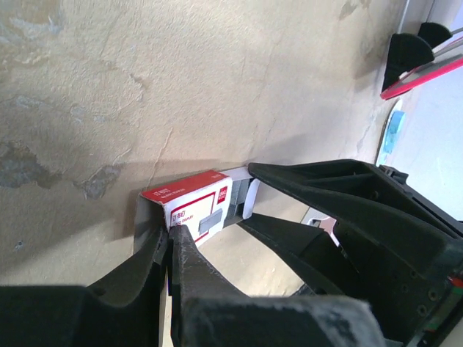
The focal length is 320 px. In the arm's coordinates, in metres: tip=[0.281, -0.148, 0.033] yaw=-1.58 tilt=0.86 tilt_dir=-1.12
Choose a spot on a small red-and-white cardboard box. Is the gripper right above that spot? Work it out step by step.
Small red-and-white cardboard box: pixel (204, 202)
Spot straight below the gripper: (148, 216)
Gap right in the picture ~ 0.029 m
Gap up in the picture ~ 0.001 m
Picture right, in the arm's axes = (cos(yaw), sin(yaw)) = (cos(-1.58), sin(-1.58)) = (-0.009, -1.000)
Picture up, in the arm's axes = (-sin(yaw), cos(yaw)) = (1.000, -0.009)
Move = gap right * picture right + gap up * picture up = 0.029 * (-0.009, -1.000) + 0.001 * (1.000, -0.009) = (0.001, -0.029) m
New position = tip + move = (0.281, -0.148) + (0.001, -0.029) = (0.282, -0.177) m
Distance to move = sqrt(0.001**2 + (-0.029)**2) = 0.029 m
Lined up (within 0.02 m)? 0.029 >= 0.02, so no
